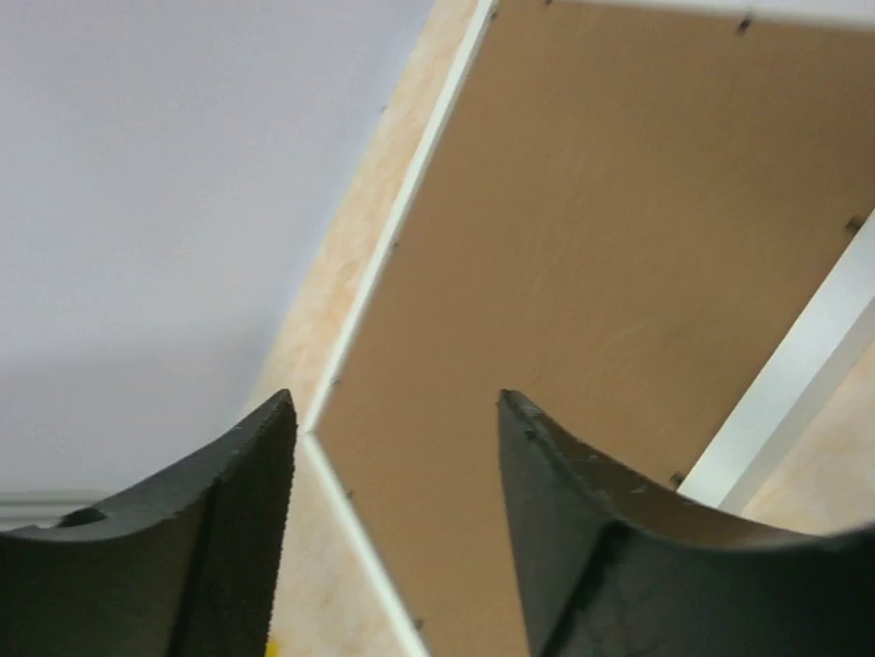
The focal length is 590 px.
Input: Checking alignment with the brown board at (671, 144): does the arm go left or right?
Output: Right
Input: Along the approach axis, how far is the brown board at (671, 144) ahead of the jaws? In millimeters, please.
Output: 201 millimeters
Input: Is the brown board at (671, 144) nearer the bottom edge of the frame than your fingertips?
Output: No
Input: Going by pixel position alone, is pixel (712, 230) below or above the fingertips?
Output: Above
